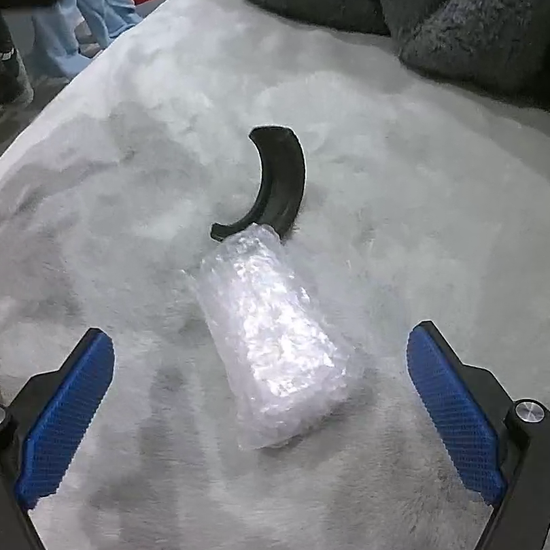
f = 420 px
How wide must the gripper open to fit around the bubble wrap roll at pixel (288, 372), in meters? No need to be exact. 0.03 meters
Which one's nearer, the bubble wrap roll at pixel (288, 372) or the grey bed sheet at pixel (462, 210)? The bubble wrap roll
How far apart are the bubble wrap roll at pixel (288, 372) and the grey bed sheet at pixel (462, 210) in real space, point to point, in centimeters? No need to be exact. 11 centimeters
